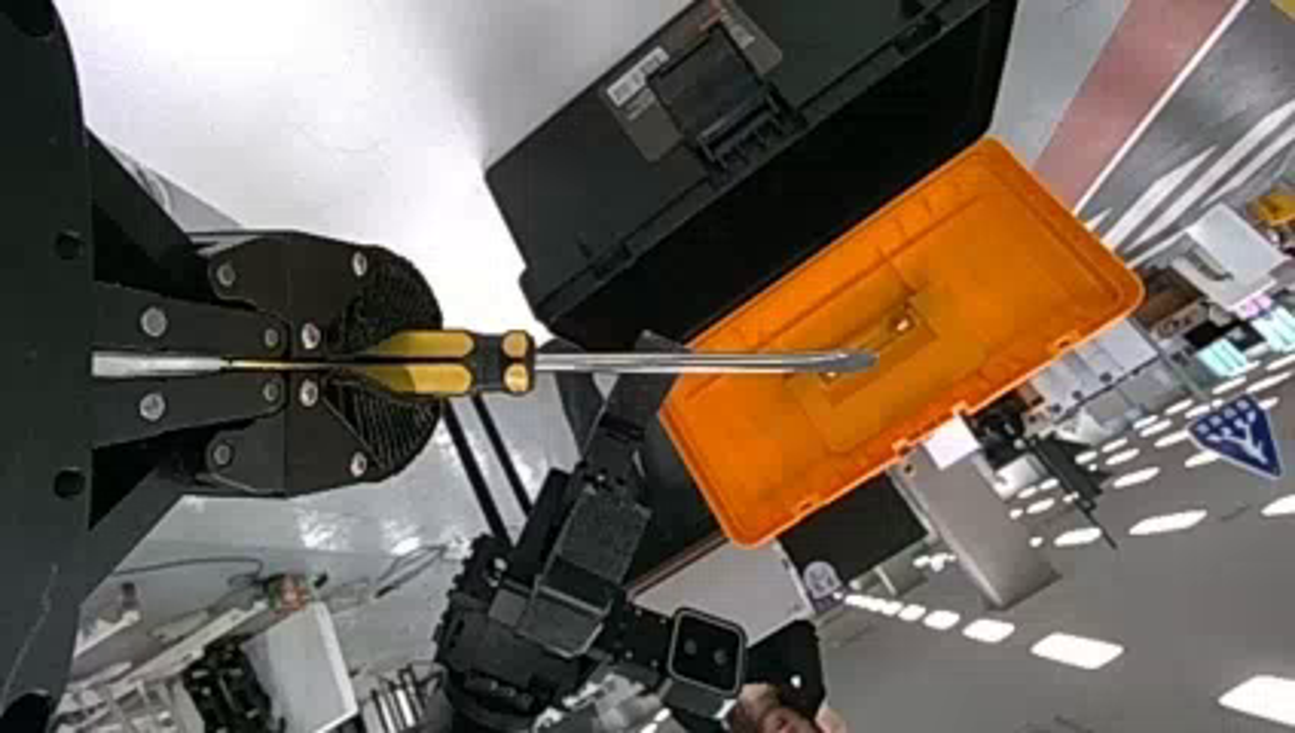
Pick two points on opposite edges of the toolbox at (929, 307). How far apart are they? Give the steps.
Physical size ≈ 35.6 cm
Endpoints: (689, 464), (1071, 216)
Size in pixels = √((1071 - 689)² + (464 - 216)²) = 455 px
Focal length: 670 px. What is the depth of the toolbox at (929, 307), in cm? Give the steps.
Distance = focal length × physical size / size in pixels = 670 × 35.6 / 455 = 52.4 cm
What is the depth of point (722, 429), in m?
0.590
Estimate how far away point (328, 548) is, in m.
2.929
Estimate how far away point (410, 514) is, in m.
3.078
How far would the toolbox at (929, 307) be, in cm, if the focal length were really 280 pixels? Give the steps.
Distance = focal length × physical size / size in pixels = 280 × 35.6 / 455 = 21.9 cm
